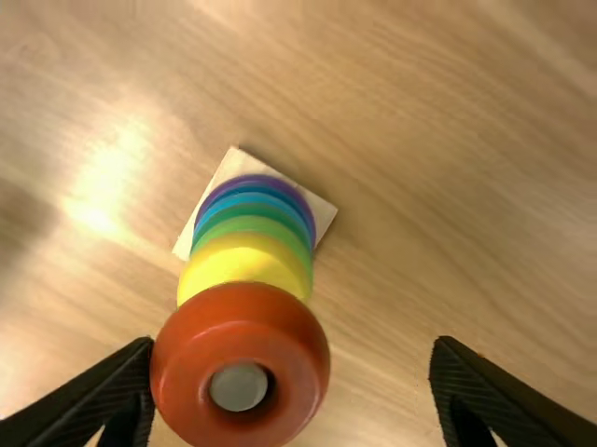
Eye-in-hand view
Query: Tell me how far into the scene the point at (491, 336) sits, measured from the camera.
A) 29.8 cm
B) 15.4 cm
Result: A
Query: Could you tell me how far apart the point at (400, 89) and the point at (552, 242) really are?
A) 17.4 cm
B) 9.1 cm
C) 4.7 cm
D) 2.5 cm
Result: A
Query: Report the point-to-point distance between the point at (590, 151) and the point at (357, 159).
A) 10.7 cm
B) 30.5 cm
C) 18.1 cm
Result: C
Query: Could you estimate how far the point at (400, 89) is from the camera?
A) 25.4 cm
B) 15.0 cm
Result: A
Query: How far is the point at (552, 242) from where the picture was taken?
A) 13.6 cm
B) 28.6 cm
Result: B
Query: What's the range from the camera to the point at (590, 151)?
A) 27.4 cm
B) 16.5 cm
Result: A
